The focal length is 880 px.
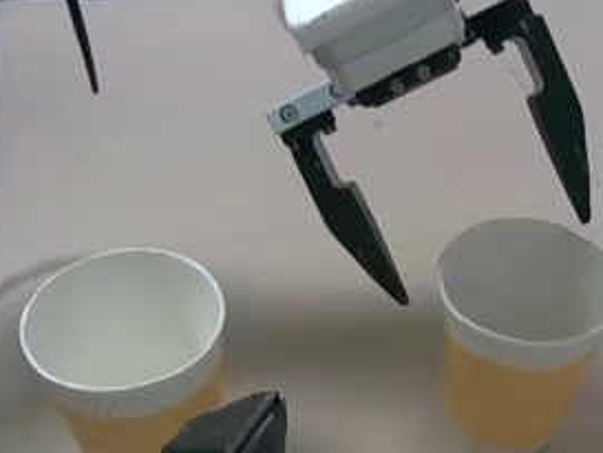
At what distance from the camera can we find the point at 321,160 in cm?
31.3

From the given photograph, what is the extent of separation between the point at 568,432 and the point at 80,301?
0.719ft

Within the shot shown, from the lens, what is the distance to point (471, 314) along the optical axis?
1.190 ft

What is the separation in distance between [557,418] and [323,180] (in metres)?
0.148

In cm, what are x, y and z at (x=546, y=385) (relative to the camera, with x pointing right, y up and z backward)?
(9.7, -6.3, -33.4)

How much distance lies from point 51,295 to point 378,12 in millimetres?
161

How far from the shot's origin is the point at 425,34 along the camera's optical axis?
259 millimetres

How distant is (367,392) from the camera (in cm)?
40.1

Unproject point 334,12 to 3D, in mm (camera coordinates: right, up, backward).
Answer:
(10, 58, -245)

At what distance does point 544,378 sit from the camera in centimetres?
33.1

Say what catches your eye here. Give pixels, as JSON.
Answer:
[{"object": "tapered paper cup", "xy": [531, 334]}]

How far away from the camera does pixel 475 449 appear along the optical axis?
37.7 centimetres

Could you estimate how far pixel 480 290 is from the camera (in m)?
0.362

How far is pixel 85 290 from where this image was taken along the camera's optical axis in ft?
1.106

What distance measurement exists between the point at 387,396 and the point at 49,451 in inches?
5.98
